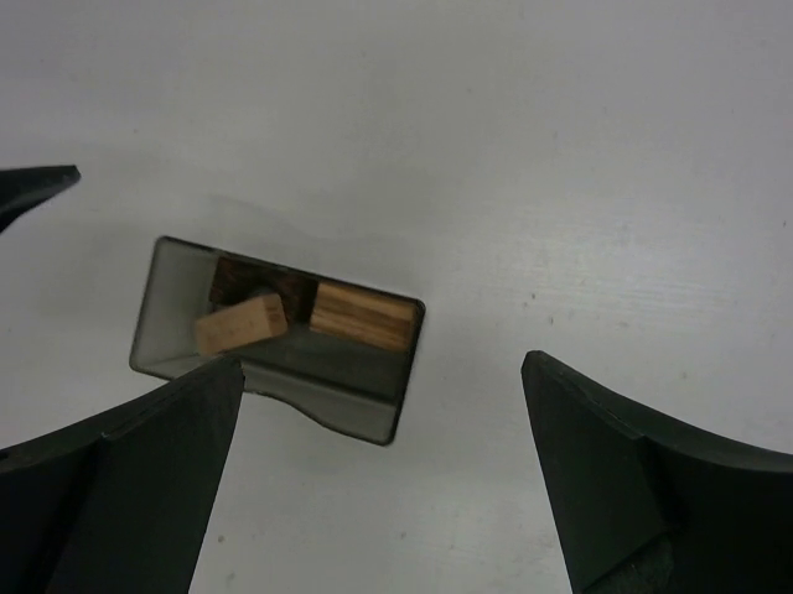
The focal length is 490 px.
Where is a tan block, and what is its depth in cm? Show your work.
Position in the image: (239, 324)
Opposite edges: (196, 337), (283, 311)
Size in the image = √((283 − 196)² + (337 − 311)²) = 91 px
Physical size ≈ 6.0 cm
Depth = focal length × physical size ÷ size in the image = 490 × 6.0 ÷ 91 = 32.3 cm
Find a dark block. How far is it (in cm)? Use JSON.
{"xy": [248, 282], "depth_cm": 33.4}
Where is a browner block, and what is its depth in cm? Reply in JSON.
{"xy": [362, 316], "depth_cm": 29.5}
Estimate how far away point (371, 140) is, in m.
0.323
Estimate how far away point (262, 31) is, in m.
0.334
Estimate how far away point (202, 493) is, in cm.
11.9
